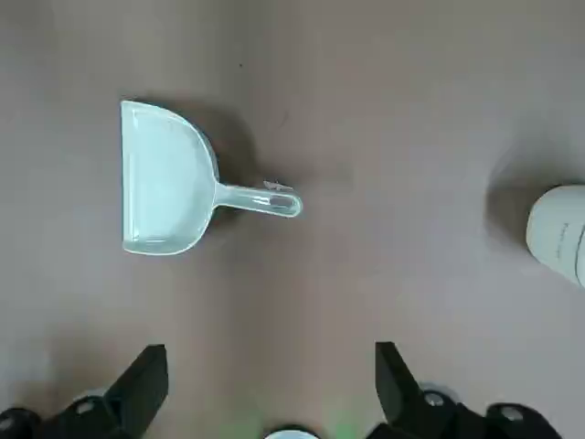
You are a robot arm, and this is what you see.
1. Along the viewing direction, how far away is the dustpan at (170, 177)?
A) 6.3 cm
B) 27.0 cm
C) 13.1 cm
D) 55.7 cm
D)
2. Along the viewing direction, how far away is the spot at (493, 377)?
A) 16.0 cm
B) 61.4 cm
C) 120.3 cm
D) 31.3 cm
B)
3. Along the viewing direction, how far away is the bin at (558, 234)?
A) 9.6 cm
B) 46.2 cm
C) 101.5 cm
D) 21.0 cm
B)
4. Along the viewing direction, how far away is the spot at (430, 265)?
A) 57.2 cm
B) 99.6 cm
A)
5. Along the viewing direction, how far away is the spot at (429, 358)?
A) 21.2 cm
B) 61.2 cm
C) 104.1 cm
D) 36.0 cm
B)
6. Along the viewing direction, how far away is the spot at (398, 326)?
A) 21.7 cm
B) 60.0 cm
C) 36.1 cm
B)
